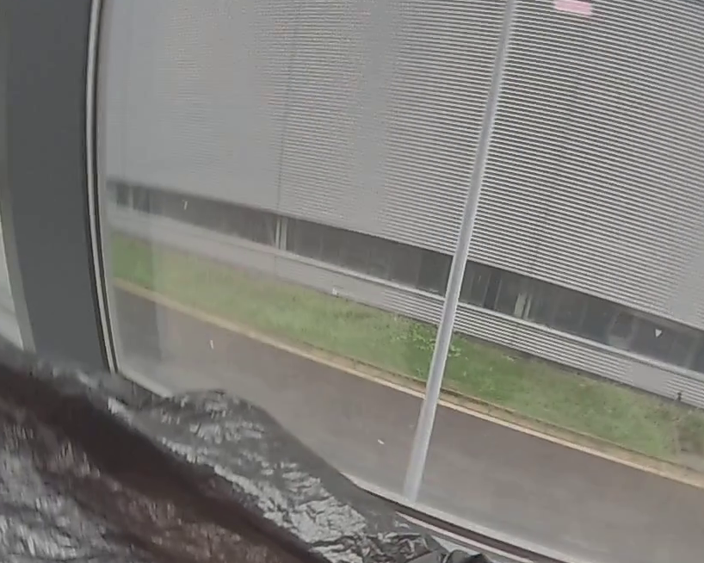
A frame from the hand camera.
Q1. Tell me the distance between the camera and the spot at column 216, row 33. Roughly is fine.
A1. 562 millimetres from the camera.

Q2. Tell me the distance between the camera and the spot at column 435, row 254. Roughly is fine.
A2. 496 millimetres from the camera.

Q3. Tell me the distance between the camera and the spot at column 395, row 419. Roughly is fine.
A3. 585 millimetres from the camera.

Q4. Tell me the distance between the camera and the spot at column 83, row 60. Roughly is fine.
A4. 669 millimetres from the camera.

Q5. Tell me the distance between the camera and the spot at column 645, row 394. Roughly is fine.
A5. 418 millimetres from the camera.

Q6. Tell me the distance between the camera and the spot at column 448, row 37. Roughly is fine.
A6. 432 millimetres from the camera.

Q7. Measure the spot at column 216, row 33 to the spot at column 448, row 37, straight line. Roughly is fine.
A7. It's about 318 millimetres.

